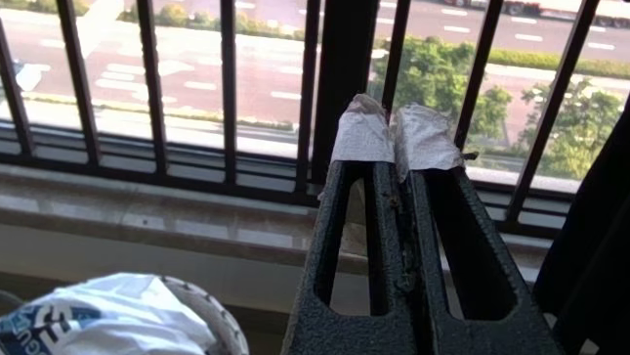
Q: Which one is more in the foreground, the spot at pixel (77,279) or the spot at pixel (202,53)?
A: The spot at pixel (202,53).
Q: Which is the more distant of the spot at pixel (130,188) and the spot at pixel (566,12)?
A: The spot at pixel (130,188).
Q: how far away is the spot at pixel (115,138) from the camera in this shot
A rough figure will do.
A: 120 centimetres.
Q: Compute the depth of the spot at pixel (17,245) in camera coordinates. A rough figure will do.
A: 125 centimetres.
Q: Depth reading at the spot at pixel (21,103)? A rough figure will do.
A: 113 centimetres.
Q: What is the Euclidean distance between the spot at pixel (202,53) and the spot at pixel (115,138)? A rough figure will do.
A: 28 centimetres.
Q: How far would I have to move to get from the spot at pixel (77,279) to the spot at pixel (130,188) in a straight line? A rough figure will do.
A: 25 centimetres.
